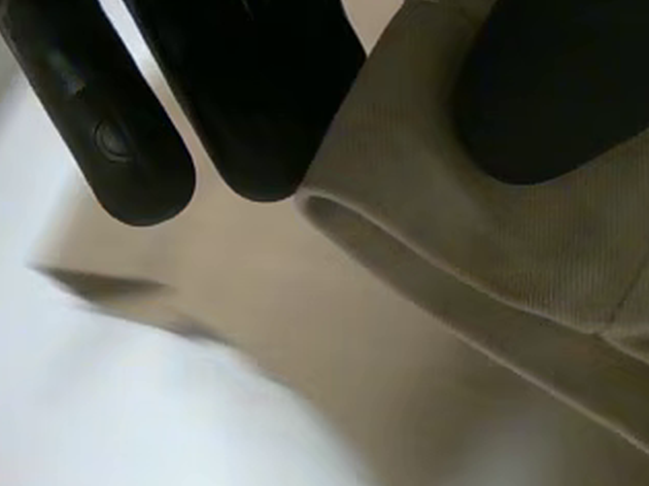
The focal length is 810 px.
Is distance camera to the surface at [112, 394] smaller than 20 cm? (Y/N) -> N
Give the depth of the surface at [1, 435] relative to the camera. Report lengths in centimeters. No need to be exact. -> 40 cm
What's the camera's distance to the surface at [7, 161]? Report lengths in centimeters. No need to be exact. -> 62 cm
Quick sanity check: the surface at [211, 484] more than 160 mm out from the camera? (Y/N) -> Y
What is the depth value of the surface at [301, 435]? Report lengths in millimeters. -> 279 mm
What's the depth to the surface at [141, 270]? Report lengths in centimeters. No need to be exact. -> 40 cm
